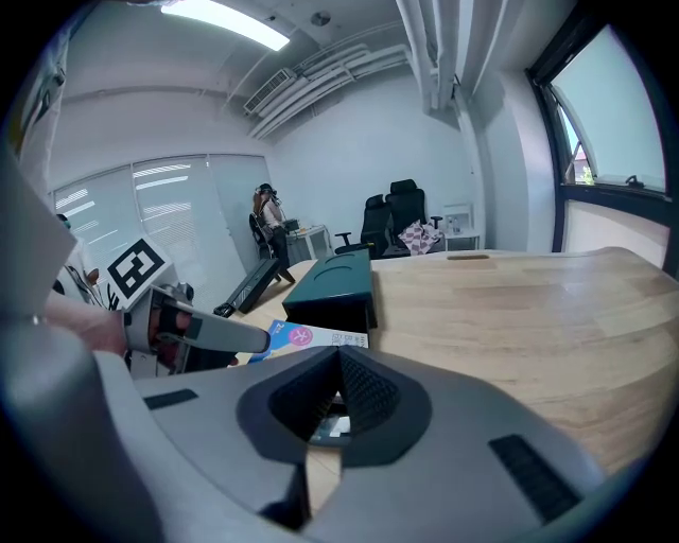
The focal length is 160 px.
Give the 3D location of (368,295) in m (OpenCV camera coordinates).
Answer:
(0.041, 0.038, 0.222)

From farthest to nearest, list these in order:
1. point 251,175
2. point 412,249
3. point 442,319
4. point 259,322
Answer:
point 251,175 > point 412,249 > point 259,322 > point 442,319

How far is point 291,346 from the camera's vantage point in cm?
17.1

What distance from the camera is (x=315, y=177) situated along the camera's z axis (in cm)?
250.6

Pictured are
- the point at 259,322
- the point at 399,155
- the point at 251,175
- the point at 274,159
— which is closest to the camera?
the point at 259,322

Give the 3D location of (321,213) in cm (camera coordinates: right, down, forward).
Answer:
(-31.3, -96.0, 272.1)

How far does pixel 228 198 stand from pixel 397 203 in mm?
2567

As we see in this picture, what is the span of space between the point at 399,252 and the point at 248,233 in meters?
2.43

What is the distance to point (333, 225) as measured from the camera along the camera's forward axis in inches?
106.81

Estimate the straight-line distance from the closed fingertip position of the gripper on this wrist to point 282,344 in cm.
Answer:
9.7

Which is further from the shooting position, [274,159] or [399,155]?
[274,159]

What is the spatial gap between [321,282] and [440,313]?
21.5cm

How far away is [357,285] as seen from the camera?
0.807 ft

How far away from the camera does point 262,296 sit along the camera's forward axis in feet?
1.61

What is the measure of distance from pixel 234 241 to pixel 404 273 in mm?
2696

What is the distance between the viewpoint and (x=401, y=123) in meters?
1.64

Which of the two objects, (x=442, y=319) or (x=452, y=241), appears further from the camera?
(x=452, y=241)

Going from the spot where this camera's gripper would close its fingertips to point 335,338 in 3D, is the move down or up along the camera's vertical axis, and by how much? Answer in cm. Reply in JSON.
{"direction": "down", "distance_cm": 3.4}

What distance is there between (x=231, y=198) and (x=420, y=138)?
2.93m

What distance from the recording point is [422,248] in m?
1.63

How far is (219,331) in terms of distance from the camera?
0.12 m

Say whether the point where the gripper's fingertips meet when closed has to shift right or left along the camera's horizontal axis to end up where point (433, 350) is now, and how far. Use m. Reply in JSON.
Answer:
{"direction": "right", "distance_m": 0.130}

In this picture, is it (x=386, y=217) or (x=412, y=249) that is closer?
(x=412, y=249)

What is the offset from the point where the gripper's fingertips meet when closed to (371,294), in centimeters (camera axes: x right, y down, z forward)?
(5.2, -1.6, 11.5)

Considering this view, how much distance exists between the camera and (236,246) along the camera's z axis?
7.615 ft

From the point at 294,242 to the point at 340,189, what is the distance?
1.12 meters

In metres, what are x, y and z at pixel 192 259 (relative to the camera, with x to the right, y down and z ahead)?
(-2.046, -0.124, 1.762)
